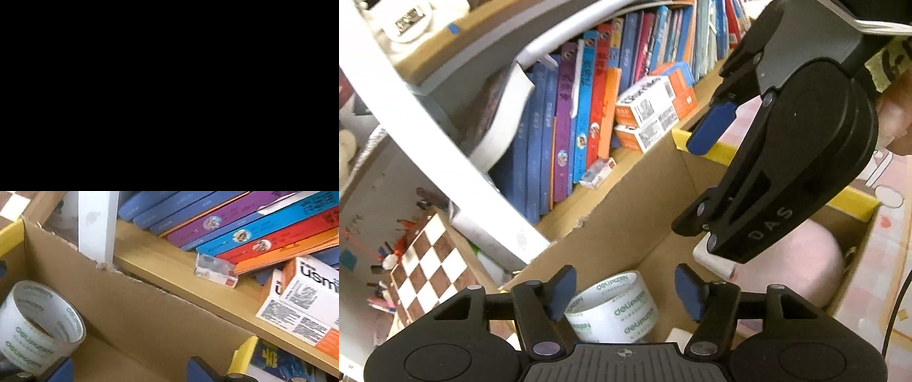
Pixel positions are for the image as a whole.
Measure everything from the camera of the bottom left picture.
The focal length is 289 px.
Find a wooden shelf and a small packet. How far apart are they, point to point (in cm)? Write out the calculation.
Wooden shelf: pixel (215, 299), depth ≈ 32.7 cm
Small packet: pixel (215, 270), depth ≈ 33.7 cm
Difference across the image ≈ 3.5 cm
Depth difference = 33.7 - 32.7 = 1.0 cm
Total distance = √(difference across the image² + depth difference²) = √(3.5² + 1.0²) = 3.6 cm
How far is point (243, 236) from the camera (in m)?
0.32
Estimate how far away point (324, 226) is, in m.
0.26
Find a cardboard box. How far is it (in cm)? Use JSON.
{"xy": [137, 307], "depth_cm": 24.3}
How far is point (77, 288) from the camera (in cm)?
27.4
